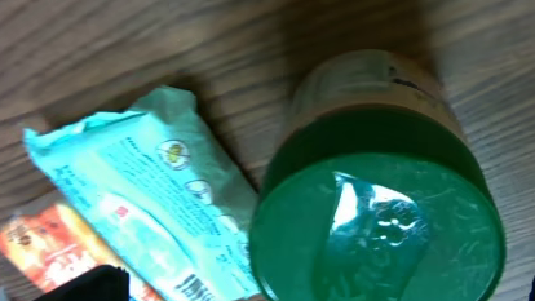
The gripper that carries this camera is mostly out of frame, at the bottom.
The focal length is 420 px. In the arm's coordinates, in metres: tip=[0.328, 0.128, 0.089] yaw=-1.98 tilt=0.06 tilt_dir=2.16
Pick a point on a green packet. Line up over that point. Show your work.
Green packet: pixel (137, 164)
Where the gripper would land: (332, 248)
Offset right in the picture: about -0.077 m
Offset up in the picture: about -0.009 m, after correcting for the viewing angle (in raw pixels, the point is above the landing spot)
Picture right, in the arm's axes = (cos(yaw), sin(yaw)) = (cos(-1.98), sin(-1.98)) = (-0.398, -0.917)
Picture up, in the arm's axes = (-sin(yaw), cos(yaw)) = (0.917, -0.398)
Move = offset right * picture right + offset up * picture up = -0.077 * (-0.398, -0.917) + (-0.009) * (0.917, -0.398) = (0.022, 0.074) m
New position = tip + move = (0.328, 0.128) + (0.022, 0.074) = (0.350, 0.202) m
Length of the move = sqrt(0.022^2 + 0.074^2) = 0.077 m
Already lined up (within 0.02 m)? 0.077 >= 0.02, so no
